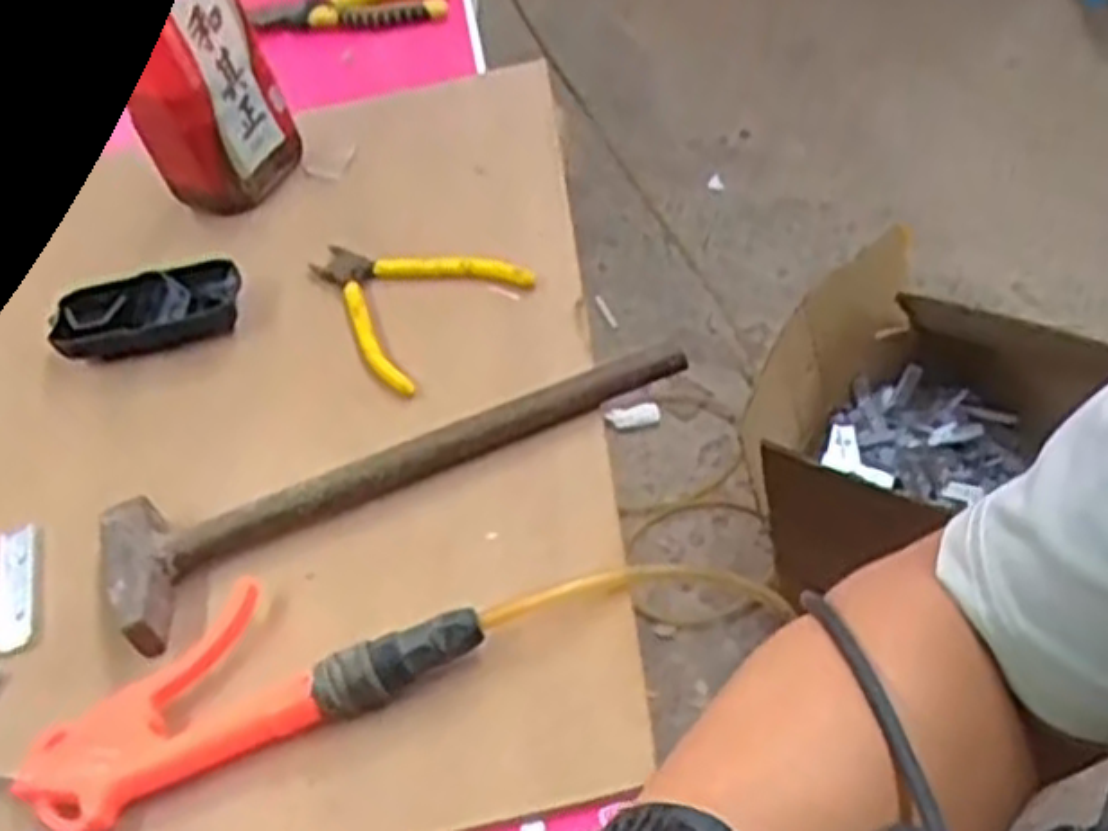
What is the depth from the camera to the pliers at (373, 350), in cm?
71.9
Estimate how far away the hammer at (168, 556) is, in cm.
61.8
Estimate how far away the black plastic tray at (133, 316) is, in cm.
71.8
